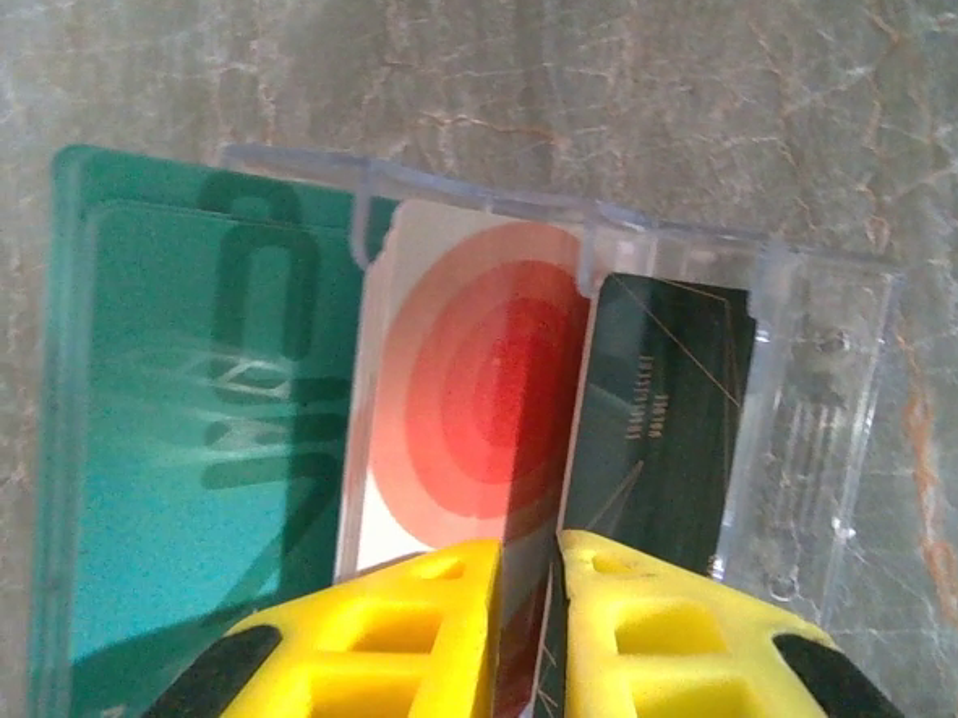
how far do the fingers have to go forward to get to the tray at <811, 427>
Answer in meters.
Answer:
Roughly 0.06 m ahead of the tips.
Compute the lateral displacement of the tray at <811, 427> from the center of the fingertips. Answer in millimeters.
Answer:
70 mm to the right, more or less.
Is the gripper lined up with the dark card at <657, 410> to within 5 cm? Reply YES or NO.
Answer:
YES.
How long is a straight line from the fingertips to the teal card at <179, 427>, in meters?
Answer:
0.05 m away.
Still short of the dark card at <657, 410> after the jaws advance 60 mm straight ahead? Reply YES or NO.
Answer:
NO.
